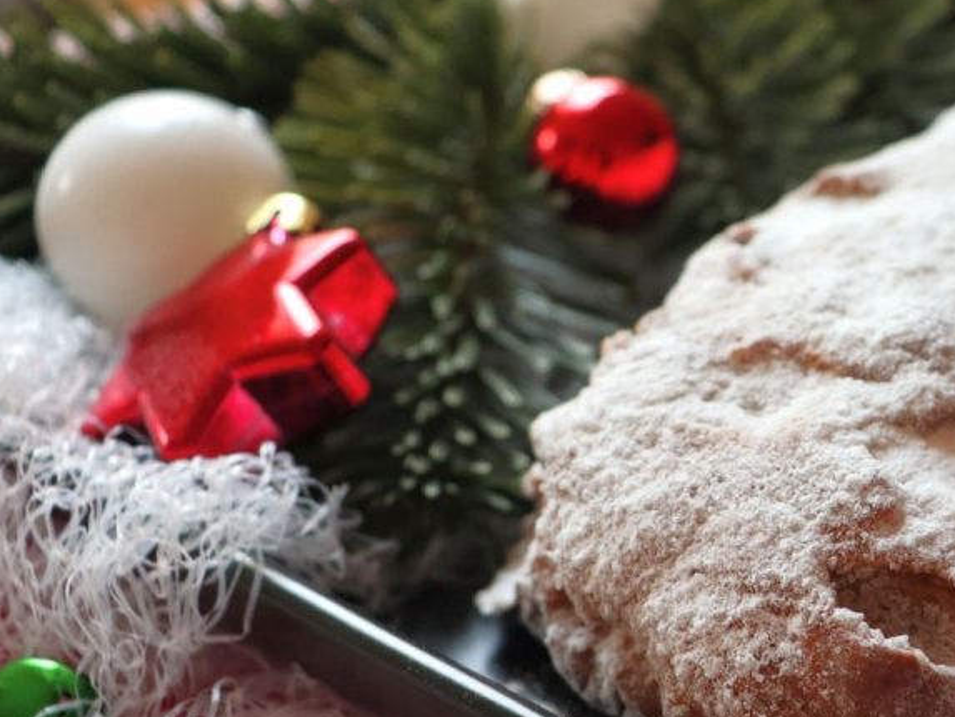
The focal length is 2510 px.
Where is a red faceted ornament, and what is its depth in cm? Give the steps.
Location: (252, 349)
Opposite edges: (89, 434), (382, 270)
Apparent size = √((382 − 89)² + (434 − 270)²) = 336 px
True size ≈ 6.0 cm
Distance from the camera = focal length × true size ÷ apparent size = 2510 × 6.0 ÷ 336 = 44.8 cm
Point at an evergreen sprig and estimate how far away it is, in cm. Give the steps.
Location: (452, 269)
Opposite edges: (425, 12), (477, 556)
Apparent size = √((477 − 425)² + (556 − 12)²) = 546 px
True size ≈ 10.5 cm
Distance from the camera = focal length × true size ÷ apparent size = 2510 × 10.5 ÷ 546 = 48.3 cm
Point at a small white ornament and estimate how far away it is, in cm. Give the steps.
Location: (149, 197)
Opposite edges: (54, 272), (259, 119)
Apparent size = √((259 − 54)² + (272 − 119)²) = 256 px
True size ≈ 4.8 cm
Distance from the camera = focal length × true size ÷ apparent size = 2510 × 4.8 ÷ 256 = 47.1 cm
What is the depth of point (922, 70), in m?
0.545
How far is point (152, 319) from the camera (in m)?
0.460
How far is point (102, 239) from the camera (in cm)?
46.5
